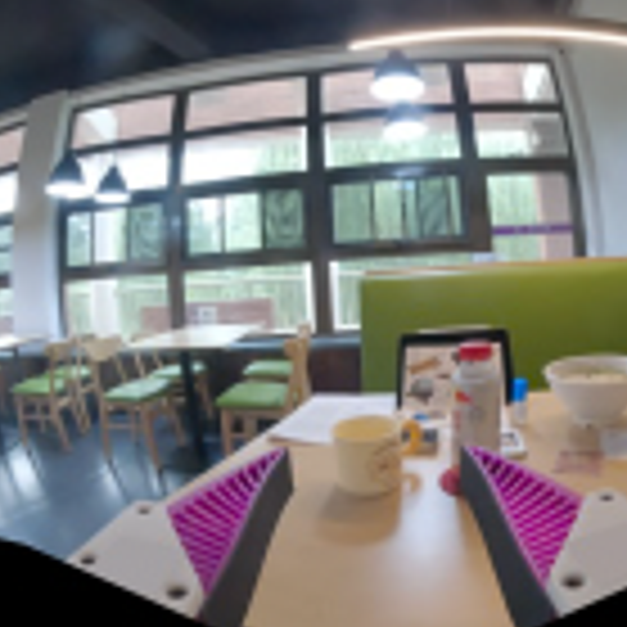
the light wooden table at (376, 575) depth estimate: 30 cm
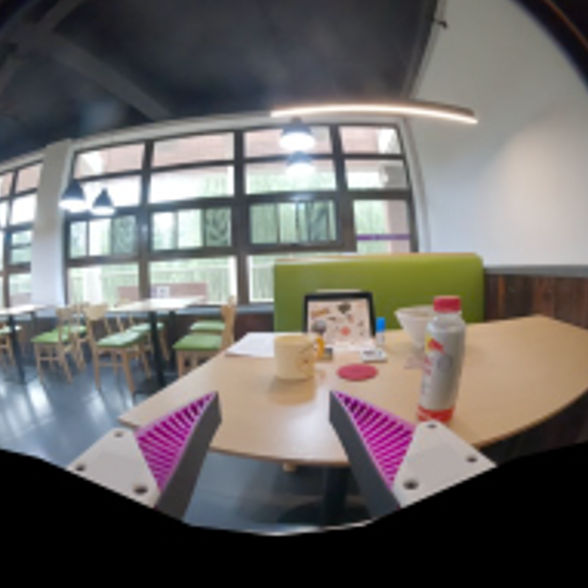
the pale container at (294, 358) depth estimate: 53 cm
